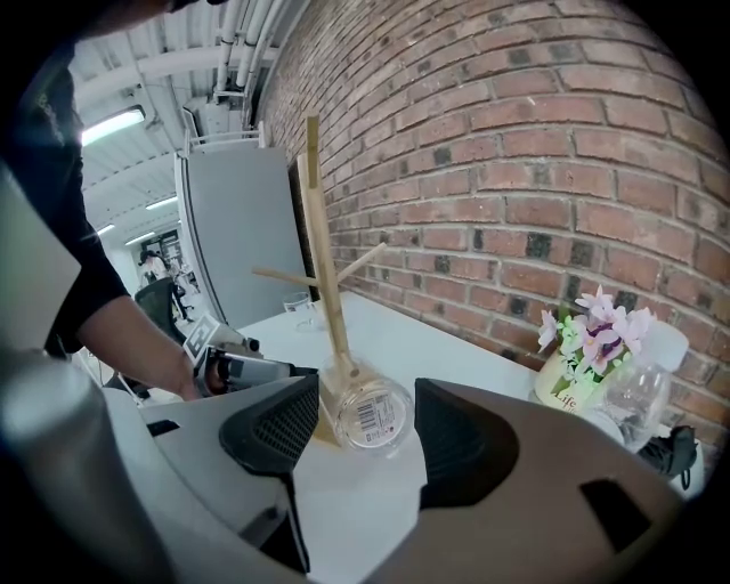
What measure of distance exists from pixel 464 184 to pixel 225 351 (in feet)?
1.555

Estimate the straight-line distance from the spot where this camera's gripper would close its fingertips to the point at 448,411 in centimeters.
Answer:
6.1

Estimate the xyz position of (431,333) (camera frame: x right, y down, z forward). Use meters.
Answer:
(0.169, 0.097, 0.421)

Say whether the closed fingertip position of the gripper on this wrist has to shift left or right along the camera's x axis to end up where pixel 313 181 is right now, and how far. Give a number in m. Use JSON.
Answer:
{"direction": "left", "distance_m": 0.036}

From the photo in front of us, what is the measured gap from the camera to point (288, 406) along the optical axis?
66mm

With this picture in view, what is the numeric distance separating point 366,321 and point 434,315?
0.647ft

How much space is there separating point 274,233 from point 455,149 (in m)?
0.846

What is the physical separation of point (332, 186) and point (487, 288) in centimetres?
64.0

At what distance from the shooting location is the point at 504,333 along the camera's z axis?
0.303 metres

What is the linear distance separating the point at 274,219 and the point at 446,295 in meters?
0.862

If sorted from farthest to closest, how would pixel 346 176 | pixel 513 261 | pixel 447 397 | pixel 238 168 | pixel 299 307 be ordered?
1. pixel 238 168
2. pixel 346 176
3. pixel 299 307
4. pixel 513 261
5. pixel 447 397

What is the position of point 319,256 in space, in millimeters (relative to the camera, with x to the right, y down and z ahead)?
(-43, -37, 155)

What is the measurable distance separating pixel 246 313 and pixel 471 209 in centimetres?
100.0

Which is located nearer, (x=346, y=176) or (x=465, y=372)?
(x=465, y=372)

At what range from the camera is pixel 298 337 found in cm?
46.8

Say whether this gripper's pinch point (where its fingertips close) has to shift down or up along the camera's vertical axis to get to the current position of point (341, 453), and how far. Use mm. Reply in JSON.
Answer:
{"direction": "down", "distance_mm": 166}

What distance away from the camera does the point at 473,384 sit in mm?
264

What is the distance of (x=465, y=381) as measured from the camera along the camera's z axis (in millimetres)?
274

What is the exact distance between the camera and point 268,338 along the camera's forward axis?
476 mm

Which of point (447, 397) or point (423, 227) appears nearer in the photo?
point (447, 397)

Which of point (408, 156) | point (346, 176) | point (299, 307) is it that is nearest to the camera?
point (408, 156)

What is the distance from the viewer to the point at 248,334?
504 millimetres

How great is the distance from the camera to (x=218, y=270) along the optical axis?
66.2cm

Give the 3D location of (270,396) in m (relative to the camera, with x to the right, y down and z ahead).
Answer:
(-0.041, 0.044, 0.064)

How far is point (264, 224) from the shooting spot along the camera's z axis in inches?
29.71

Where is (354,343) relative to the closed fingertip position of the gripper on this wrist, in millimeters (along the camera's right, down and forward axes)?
(-22, 68, 317)

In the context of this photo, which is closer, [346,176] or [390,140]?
[390,140]
